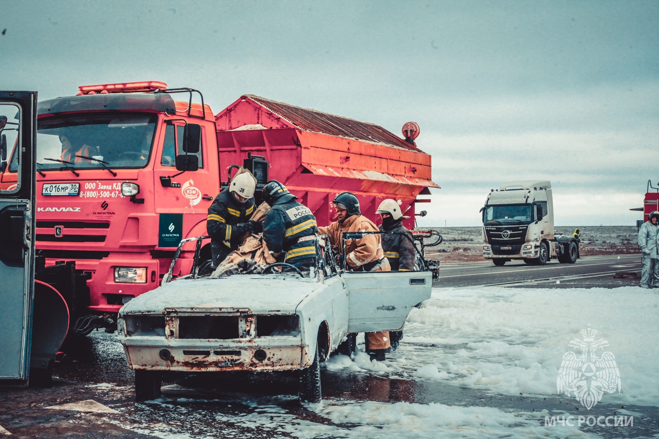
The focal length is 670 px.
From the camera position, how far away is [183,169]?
767 centimetres

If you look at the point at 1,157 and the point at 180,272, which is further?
the point at 180,272

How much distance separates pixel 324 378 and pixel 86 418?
2.39m

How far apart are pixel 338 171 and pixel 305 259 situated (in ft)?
19.6

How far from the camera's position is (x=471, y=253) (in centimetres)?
4425

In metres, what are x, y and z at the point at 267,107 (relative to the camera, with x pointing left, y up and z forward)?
(1.11, 1.99, 11.95)

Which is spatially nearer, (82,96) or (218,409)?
(218,409)

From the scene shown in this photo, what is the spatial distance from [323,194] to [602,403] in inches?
276

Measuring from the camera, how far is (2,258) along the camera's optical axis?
16.2ft

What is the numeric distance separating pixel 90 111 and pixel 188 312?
12.6ft

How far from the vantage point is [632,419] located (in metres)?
5.22

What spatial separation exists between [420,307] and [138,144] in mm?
6183

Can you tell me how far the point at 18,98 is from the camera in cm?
516

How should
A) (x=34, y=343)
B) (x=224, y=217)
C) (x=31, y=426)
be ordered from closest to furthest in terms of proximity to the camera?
1. (x=31, y=426)
2. (x=34, y=343)
3. (x=224, y=217)

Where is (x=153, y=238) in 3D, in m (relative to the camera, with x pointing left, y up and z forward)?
(1.95, -0.21, 7.42)

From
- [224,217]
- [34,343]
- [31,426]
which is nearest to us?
[31,426]

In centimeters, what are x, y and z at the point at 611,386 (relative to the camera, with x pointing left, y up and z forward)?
(-258, -153, 613)

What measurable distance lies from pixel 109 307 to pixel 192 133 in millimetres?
2160

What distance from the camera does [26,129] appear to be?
16.9 ft

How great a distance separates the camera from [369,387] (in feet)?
20.8

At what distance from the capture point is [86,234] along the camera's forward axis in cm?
756

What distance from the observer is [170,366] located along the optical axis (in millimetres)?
5215

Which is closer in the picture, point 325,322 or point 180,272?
point 325,322
